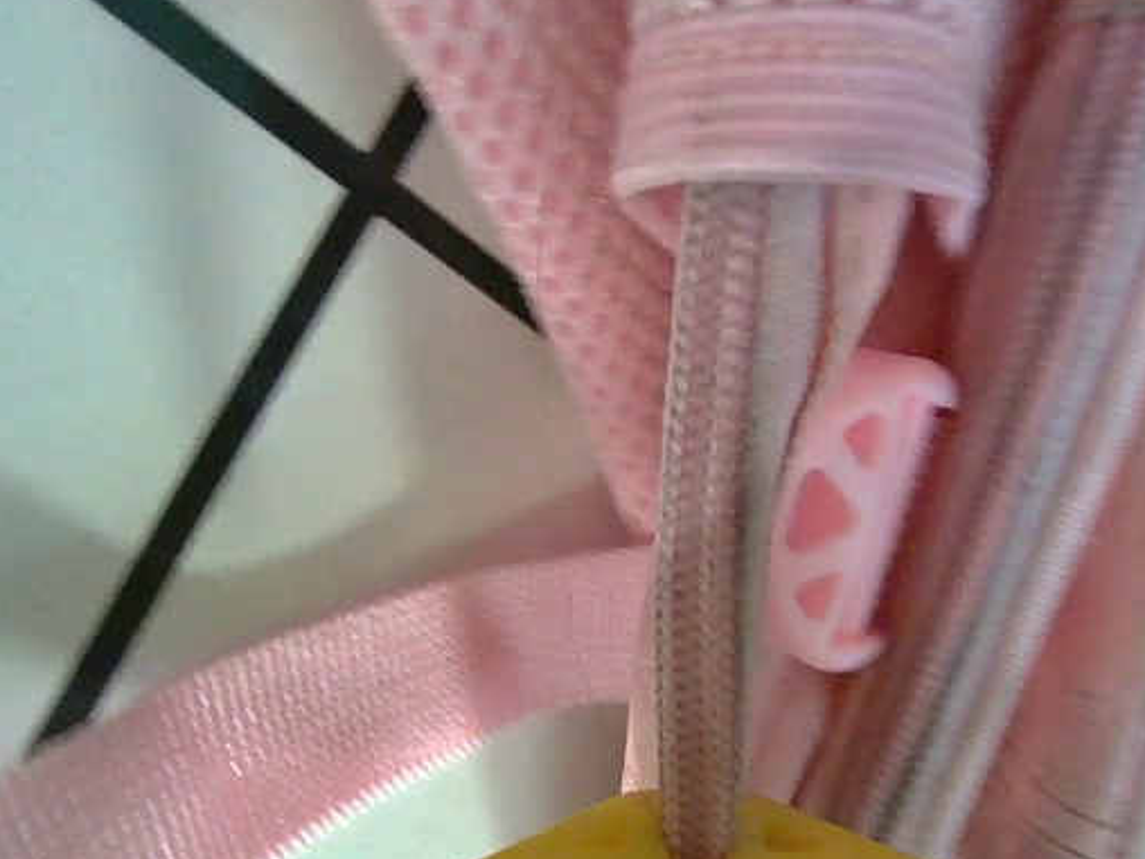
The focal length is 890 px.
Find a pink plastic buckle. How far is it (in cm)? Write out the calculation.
Pixel: (859, 447)
Edges: (802, 661), (895, 354)
Size in pixels = sqrt((895 - 802)^2 + (661 - 354)^2) = 321 px
Real size: about 3.3 cm
Distance = focal length * real size / size in pixels = 890 * 3.3 / 321 = 9.1 cm
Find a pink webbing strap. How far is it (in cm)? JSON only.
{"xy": [100, 853], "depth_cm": 8.1}
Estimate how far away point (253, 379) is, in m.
0.083
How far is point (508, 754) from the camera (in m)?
0.122
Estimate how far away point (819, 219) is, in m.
0.073
